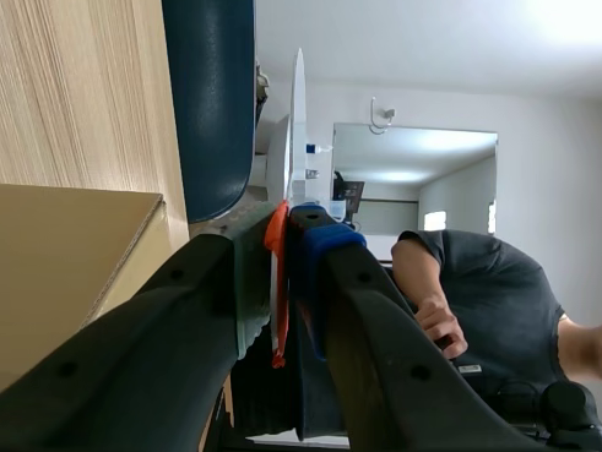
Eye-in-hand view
**Question:** what depth is the person near [506, 287] at
In cm, please. Just the number.
**Answer:** 106

**Question:** What's the range from the camera to pixel [39, 139] (cm)? Just the number.
**Answer:** 29

**Question:** closer to camera: pixel [595, 309] or pixel [164, 128]?
**Answer:** pixel [164, 128]

